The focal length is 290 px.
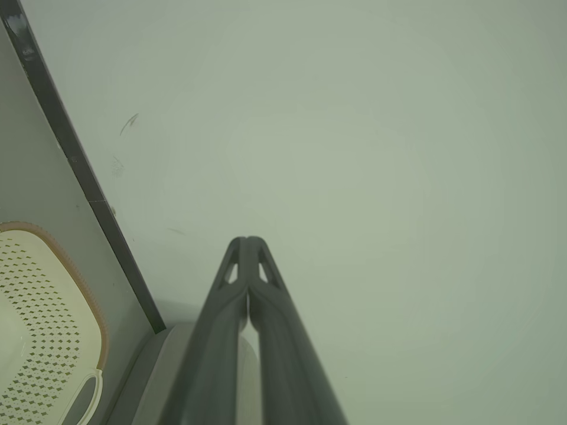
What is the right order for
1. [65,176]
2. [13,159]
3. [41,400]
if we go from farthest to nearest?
[65,176]
[13,159]
[41,400]

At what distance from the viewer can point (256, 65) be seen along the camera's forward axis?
1.479 feet

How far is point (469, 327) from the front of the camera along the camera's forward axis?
28.77 inches

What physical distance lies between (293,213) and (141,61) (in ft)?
1.295

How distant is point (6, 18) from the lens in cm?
38.9

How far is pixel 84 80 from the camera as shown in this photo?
0.467 meters

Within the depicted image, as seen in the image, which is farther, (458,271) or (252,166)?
(458,271)

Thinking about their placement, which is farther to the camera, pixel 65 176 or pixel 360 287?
pixel 360 287

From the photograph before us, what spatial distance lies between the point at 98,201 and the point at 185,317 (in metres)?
0.403

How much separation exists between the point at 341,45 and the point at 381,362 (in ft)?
2.629

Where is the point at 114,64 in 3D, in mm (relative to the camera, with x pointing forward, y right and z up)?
(453, -290, 256)

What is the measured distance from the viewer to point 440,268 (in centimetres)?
64.6

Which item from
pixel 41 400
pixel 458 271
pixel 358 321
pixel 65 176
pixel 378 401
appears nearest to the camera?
pixel 41 400

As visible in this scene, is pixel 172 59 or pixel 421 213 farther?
pixel 421 213

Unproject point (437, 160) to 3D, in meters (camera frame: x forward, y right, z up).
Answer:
(0.524, 0.269, 0.092)

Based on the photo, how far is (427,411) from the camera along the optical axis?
0.959m

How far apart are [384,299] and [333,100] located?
1.567 feet

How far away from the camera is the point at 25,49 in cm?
42.4

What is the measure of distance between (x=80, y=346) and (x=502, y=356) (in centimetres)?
97.9

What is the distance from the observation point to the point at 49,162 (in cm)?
48.6

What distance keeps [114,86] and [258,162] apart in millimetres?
294

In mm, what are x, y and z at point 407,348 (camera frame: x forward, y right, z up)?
(789, 325, -360)

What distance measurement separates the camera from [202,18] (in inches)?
16.40
